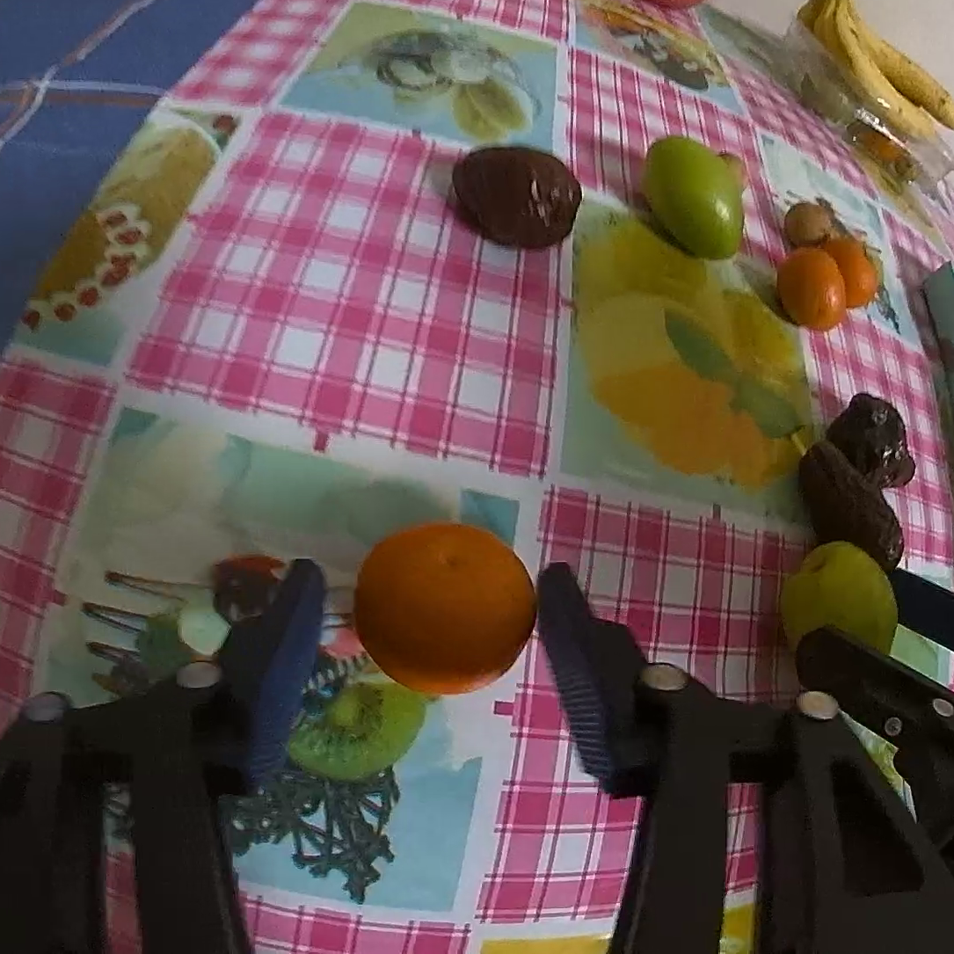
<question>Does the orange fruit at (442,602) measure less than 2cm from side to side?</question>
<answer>No.</answer>
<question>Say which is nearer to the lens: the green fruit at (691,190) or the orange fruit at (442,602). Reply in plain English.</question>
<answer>Of the two, the green fruit at (691,190) and the orange fruit at (442,602), the one nearest the camera is the orange fruit.</answer>
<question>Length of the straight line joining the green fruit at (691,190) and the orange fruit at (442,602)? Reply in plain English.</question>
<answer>The segment joining the green fruit at (691,190) and the orange fruit at (442,602) has a length of 16.9cm.</answer>
